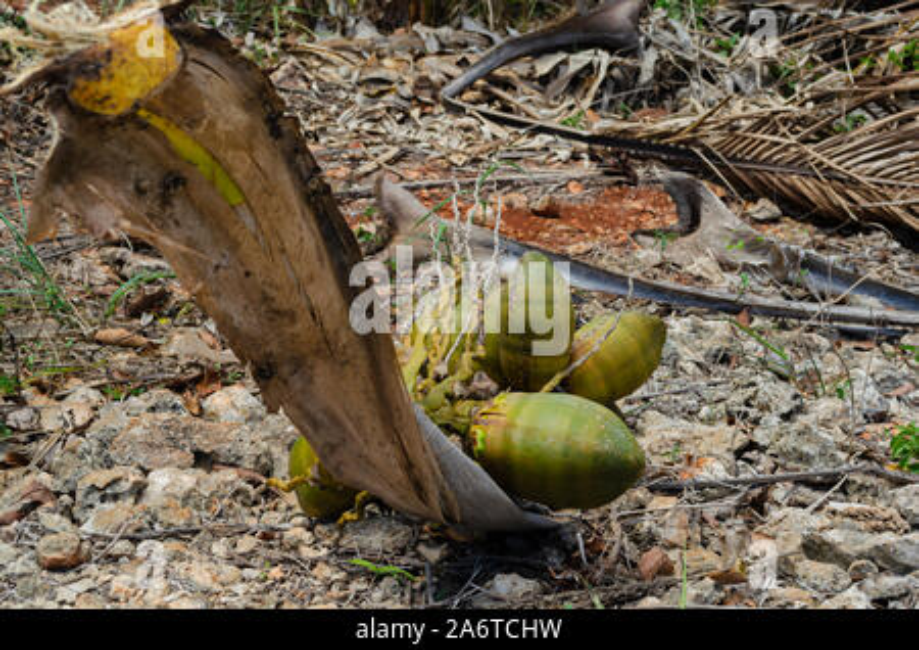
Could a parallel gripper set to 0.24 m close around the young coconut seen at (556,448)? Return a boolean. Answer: true
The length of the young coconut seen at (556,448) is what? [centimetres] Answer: 24.7 cm
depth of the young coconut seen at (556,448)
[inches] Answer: 76.4 in
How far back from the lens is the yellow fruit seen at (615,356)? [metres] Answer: 2.130 m
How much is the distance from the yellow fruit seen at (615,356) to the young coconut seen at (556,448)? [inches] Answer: 9.8 in
